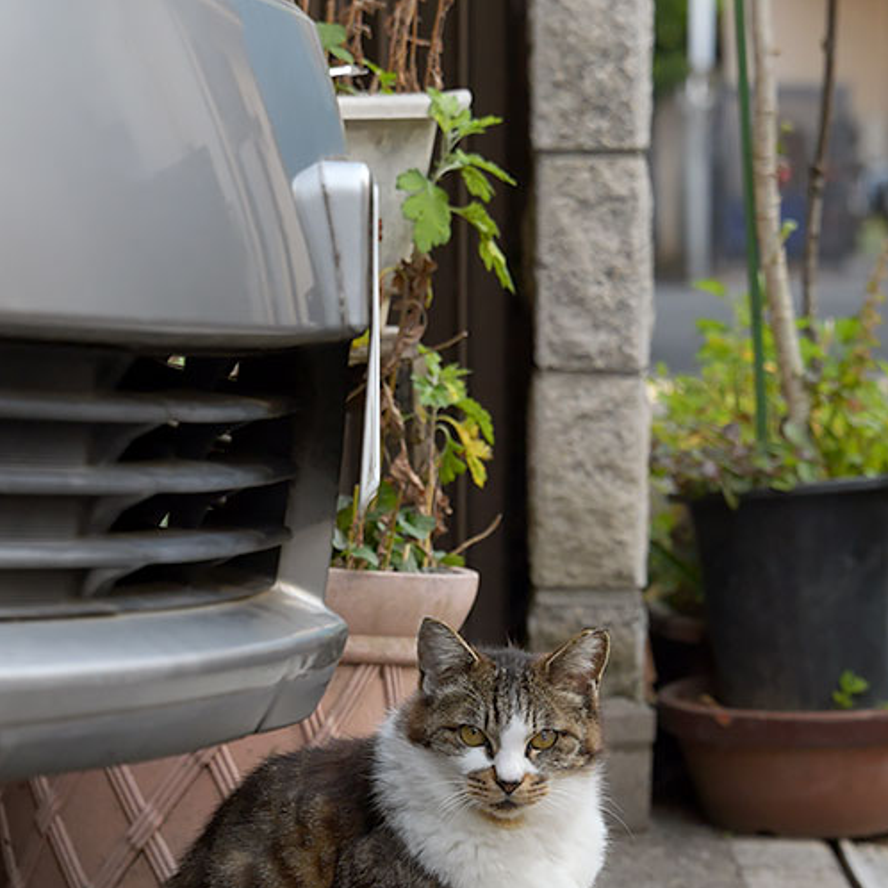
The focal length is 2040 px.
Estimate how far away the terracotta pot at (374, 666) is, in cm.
319.5
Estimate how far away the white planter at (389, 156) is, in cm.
323.4
